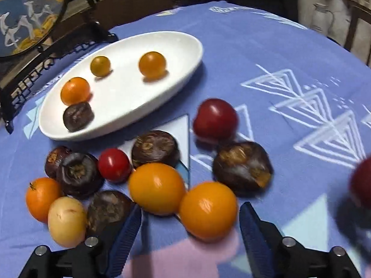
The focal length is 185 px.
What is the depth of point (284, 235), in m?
0.11
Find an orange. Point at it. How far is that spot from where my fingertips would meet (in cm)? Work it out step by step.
Where the fingertips would meet: at (189, 207), depth ≈ 13.1 cm
Orange: at (207, 209), depth ≈ 9.9 cm
Ahead = object depth - fingertip depth = 9.9 - 13.1 = -3.2 cm
Right of the fingertips ≈ 1.0 cm
Down from the fingertips ≈ -0.7 cm
Distance = sqrt(ahead^2 + right^2 + down^2) = sqrt((-3.2)^2 + 1.0^2 + (-0.7)^2) = 3.4 cm
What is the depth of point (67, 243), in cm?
10.7
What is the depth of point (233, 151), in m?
0.13
